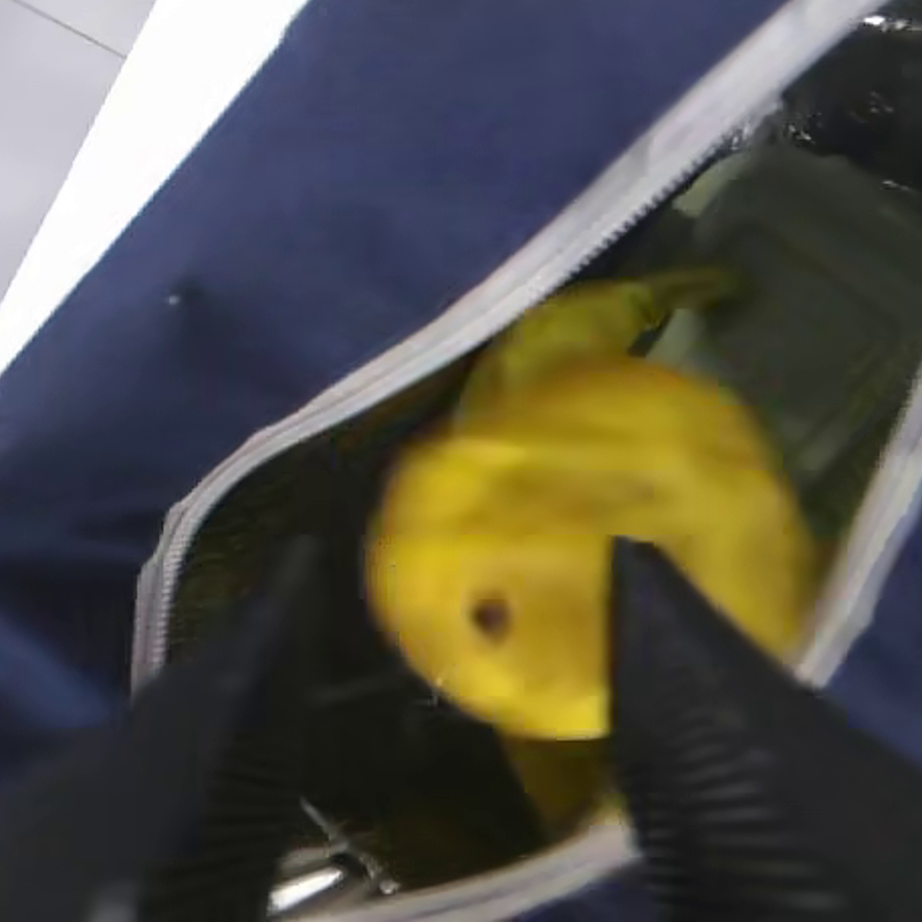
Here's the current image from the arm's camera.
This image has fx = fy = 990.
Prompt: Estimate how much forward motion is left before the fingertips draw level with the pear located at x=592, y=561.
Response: 4.9 cm

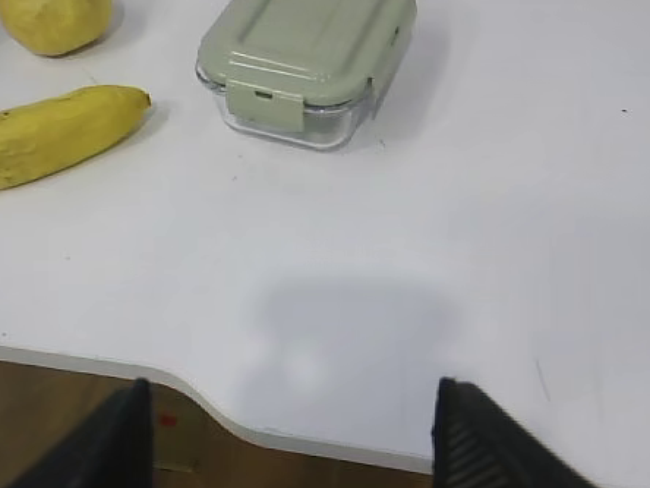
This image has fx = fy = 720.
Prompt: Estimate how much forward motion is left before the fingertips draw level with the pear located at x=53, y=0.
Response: 39.9 cm

